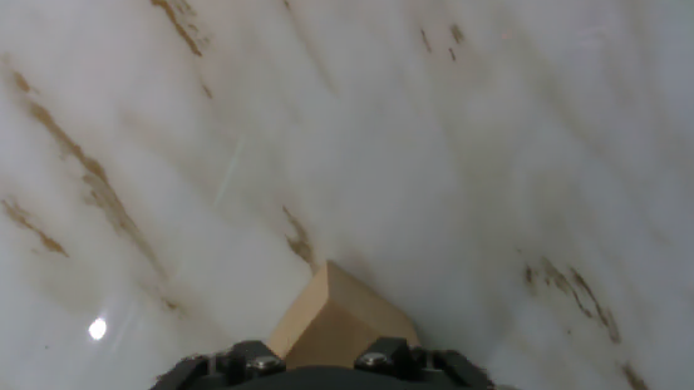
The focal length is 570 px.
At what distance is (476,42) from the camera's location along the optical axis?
11.94 inches

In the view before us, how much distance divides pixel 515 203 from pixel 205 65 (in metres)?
0.186

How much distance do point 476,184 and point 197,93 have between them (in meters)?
0.160

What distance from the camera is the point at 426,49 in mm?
302

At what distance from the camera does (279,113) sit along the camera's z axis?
11.98 inches

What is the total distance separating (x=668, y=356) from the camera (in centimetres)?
34.7

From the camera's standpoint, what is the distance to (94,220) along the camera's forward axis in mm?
309

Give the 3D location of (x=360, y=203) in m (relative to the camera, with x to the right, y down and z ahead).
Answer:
(0.008, 0.005, 0.317)

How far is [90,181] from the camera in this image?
305mm

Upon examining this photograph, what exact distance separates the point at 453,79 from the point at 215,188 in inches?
5.61

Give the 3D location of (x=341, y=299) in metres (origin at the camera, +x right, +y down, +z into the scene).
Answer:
(-0.003, 0.052, 0.284)

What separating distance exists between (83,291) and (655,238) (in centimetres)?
32.6

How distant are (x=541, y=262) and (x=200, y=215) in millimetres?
196

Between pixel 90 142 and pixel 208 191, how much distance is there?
6.7 cm

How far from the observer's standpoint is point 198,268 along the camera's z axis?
0.318m

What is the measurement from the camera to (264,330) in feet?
1.076

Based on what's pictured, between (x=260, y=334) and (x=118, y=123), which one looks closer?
(x=118, y=123)

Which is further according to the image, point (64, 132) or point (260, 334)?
point (260, 334)

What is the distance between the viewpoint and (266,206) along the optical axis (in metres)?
0.314

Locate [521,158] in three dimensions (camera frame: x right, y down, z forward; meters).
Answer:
(0.096, -0.020, 0.317)
